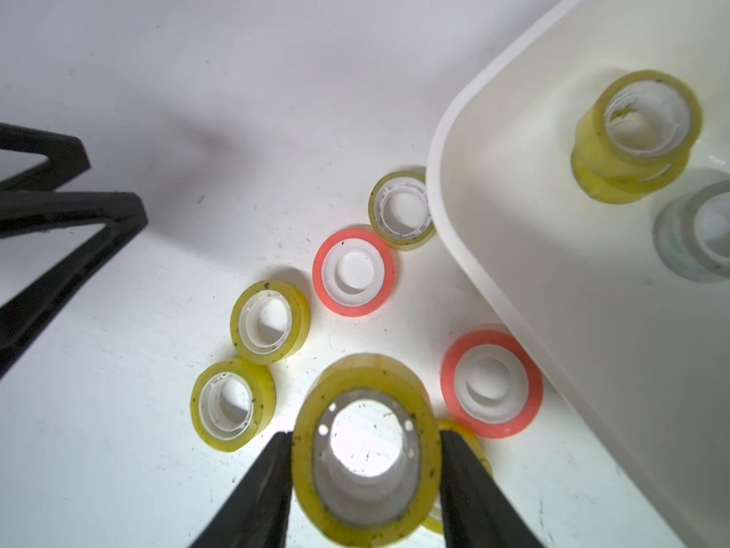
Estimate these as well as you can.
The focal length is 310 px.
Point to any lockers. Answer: I'd need a view that shows the lockers, and this one doesn't.
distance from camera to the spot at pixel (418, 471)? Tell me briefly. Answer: It's about 8.1 cm away.
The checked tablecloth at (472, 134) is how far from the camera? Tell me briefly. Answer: I can't see the checked tablecloth here.
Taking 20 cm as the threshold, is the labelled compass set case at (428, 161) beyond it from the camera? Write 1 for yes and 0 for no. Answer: No labelled compass set case in view, so I can't say.
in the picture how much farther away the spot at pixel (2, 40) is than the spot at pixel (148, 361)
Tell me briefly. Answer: 5.6 cm, approximately.
